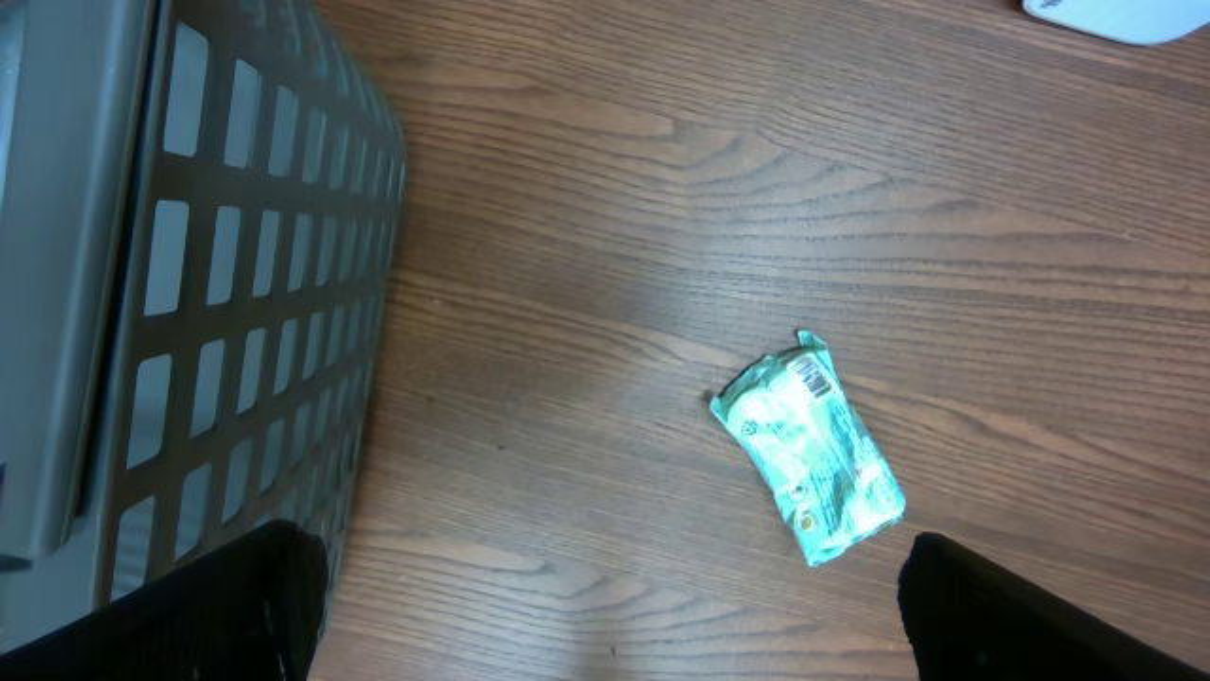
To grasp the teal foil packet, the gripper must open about 6.5 centimeters.
